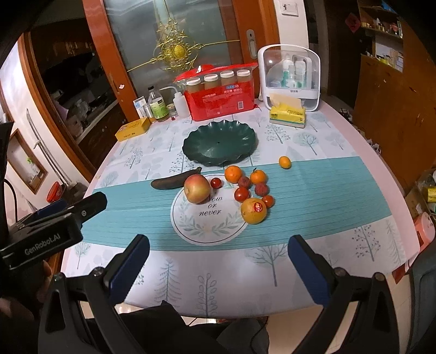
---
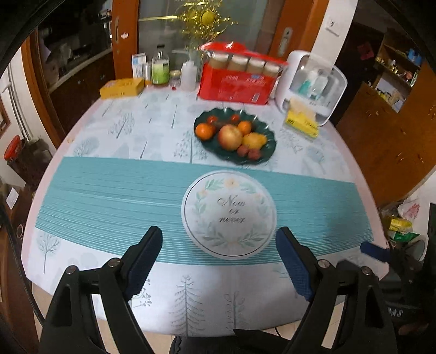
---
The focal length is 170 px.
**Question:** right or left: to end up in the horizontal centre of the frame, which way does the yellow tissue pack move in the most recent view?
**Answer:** Right.

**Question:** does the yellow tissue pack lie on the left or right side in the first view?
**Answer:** Left.

